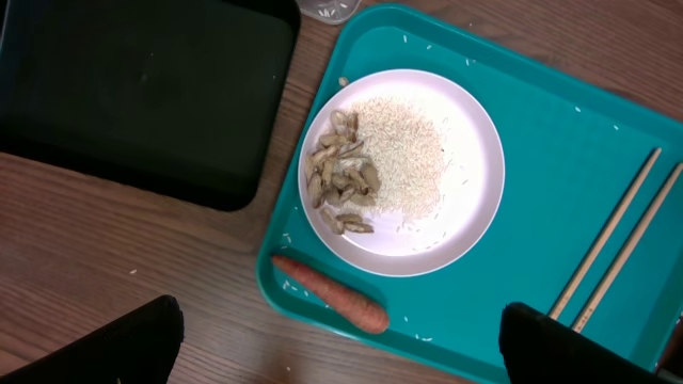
Only counting the approach direction, the white round plate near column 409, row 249 is forward of the fingertip plane by 20.8 centimetres.
The carrot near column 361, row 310 is located 23.8 centimetres from the end effector's fingertips.
Horizontally, the white round plate is offset from the gripper to the right.
